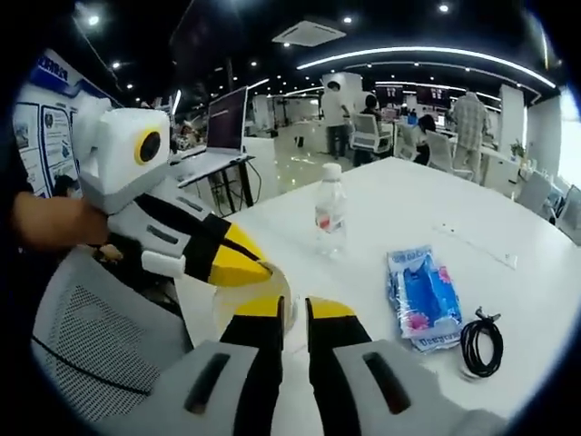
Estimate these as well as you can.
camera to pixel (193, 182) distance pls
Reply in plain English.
Looking through the camera, pixel (193, 182) is about 50.7 cm away.

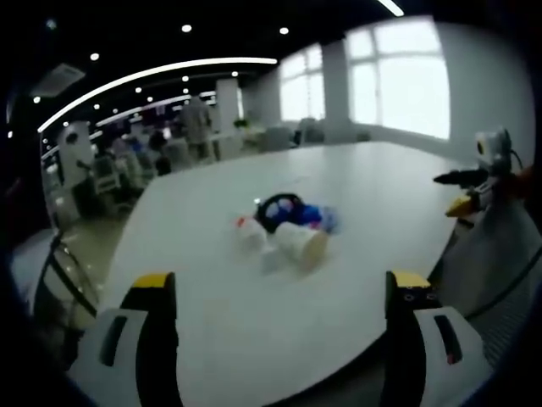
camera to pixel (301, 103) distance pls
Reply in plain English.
Looking through the camera, pixel (301, 103) is about 379.7 cm away.

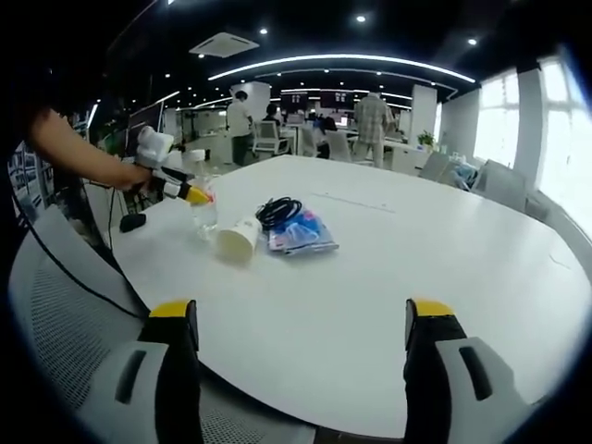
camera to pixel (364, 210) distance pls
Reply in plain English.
Looking through the camera, pixel (364, 210) is about 55.5 cm away.

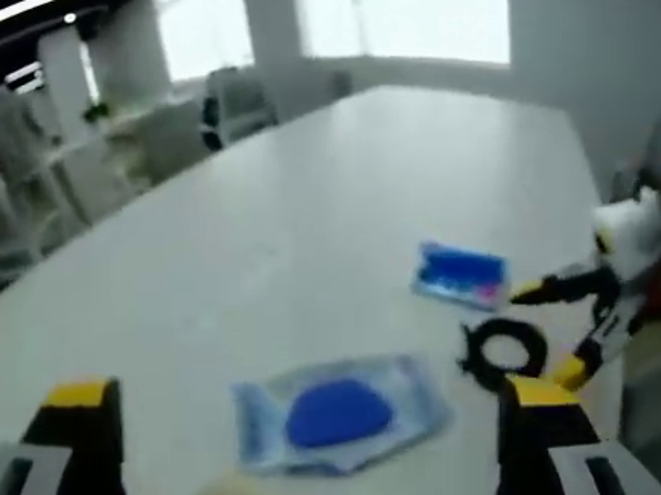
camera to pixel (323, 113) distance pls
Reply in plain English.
Looking through the camera, pixel (323, 113) is about 137.2 cm away.

